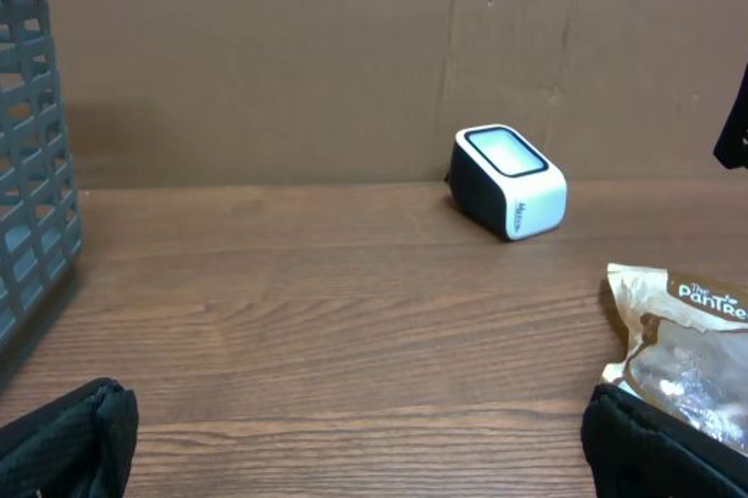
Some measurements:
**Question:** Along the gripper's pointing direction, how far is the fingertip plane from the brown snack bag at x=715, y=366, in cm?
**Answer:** Approximately 15.2 centimeters.

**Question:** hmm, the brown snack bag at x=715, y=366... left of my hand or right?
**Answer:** Right.

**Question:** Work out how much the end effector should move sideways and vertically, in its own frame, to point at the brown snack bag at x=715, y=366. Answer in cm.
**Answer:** Right by 22.6 centimeters; down by 12.3 centimeters.

